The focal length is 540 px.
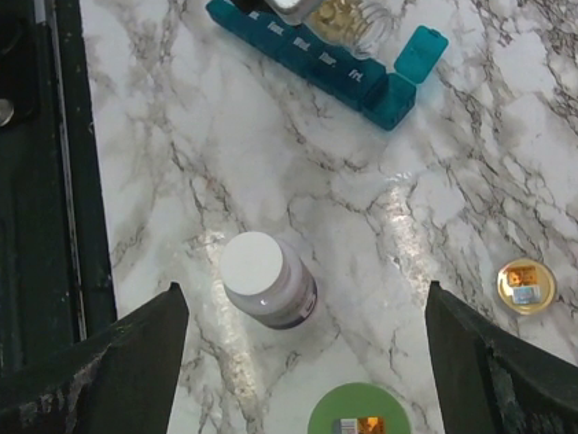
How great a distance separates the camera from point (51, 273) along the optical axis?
44.2cm

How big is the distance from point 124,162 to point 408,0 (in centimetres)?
27.9

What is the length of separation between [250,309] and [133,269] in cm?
14.2

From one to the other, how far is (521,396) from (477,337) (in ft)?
0.089

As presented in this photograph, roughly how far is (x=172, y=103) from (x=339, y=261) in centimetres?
20.7

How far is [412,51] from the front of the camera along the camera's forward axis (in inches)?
16.08

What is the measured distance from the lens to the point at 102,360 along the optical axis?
9.8cm

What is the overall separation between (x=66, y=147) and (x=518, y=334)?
400 millimetres

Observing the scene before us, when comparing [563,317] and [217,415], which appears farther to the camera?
[217,415]

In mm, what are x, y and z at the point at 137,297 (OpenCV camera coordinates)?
(-114, 61, 416)

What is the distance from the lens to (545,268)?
13.53 inches

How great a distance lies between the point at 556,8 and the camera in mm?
428

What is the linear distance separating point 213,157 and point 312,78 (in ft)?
0.333

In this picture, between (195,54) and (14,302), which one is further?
(195,54)

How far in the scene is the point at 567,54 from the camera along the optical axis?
0.411 meters

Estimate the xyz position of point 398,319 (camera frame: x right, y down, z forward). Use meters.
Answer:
(0.076, 0.071, 0.367)

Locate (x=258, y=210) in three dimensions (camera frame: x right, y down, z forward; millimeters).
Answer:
(-23, -5, 421)

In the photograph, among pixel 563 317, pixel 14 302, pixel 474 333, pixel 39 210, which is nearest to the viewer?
pixel 474 333

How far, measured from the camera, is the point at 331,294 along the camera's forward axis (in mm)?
384

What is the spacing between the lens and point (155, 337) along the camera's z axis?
0.125 meters

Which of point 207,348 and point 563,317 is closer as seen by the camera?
point 563,317

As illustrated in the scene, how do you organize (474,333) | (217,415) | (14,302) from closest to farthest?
1. (474,333)
2. (217,415)
3. (14,302)

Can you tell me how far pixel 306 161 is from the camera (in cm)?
42.7
